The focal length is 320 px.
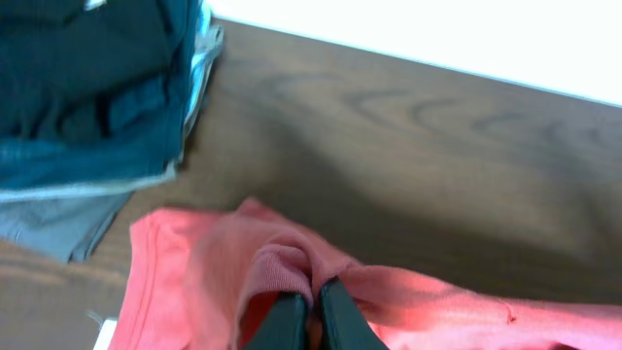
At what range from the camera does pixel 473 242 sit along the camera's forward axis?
1.262 feet

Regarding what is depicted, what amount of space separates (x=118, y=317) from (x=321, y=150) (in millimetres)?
260

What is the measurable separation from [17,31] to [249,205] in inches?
8.92

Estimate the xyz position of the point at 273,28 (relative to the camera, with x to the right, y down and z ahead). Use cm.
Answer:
(-5.7, -20.7, 44.3)

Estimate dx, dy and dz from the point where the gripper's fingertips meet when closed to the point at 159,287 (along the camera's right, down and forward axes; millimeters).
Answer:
(-138, 67, 187)

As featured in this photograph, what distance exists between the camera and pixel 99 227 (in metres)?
0.280

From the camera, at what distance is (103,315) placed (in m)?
0.266

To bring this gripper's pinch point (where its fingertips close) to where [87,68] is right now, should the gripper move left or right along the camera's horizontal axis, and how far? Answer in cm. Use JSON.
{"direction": "left", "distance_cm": 16.5}

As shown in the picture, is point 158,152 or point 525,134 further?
point 525,134

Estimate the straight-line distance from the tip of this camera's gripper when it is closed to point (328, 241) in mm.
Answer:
249

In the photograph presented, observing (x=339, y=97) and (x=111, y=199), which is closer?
(x=111, y=199)

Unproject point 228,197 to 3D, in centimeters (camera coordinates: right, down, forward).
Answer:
(-8.9, 2.3, 33.2)

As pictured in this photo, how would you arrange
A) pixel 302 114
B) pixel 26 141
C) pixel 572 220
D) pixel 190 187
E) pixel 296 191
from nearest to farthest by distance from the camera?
pixel 26 141, pixel 190 187, pixel 296 191, pixel 302 114, pixel 572 220

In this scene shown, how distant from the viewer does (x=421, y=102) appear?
1.496 feet

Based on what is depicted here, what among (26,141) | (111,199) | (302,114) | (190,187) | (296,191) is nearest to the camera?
(26,141)

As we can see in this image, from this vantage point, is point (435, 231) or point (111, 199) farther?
point (435, 231)

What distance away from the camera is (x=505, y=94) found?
510 millimetres

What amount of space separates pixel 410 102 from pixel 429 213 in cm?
16.4

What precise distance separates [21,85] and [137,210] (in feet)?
0.438

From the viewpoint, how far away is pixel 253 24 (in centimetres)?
43.5

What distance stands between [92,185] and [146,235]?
6.4 cm

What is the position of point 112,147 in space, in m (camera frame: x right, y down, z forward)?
(-0.166, -0.024, 0.259)

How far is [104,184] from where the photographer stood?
268 millimetres

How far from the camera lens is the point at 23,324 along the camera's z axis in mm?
251

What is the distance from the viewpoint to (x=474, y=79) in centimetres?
50.6

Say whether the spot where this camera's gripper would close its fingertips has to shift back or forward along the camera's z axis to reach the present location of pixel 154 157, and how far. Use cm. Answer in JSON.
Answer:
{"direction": "forward", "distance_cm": 17.1}

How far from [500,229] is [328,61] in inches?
12.58
